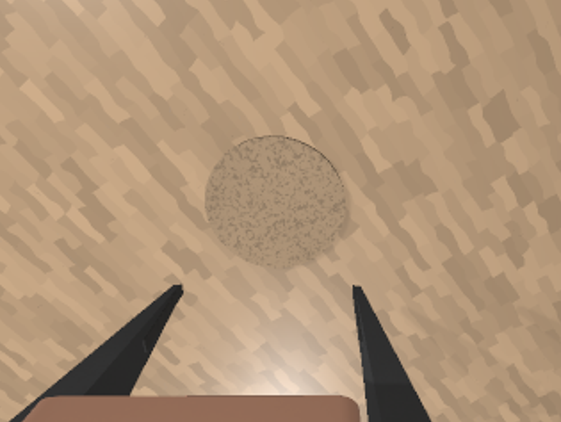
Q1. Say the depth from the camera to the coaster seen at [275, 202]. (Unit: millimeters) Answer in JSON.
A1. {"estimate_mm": 245}

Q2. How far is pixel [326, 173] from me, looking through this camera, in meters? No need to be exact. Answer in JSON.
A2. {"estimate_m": 0.23}

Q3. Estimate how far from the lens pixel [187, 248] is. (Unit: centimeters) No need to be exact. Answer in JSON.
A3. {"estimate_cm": 27}

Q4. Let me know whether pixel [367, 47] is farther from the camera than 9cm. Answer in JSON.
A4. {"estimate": true}

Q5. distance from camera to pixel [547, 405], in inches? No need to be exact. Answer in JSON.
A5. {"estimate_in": 11}

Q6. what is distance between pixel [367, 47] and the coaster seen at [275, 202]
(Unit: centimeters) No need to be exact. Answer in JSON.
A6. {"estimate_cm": 11}

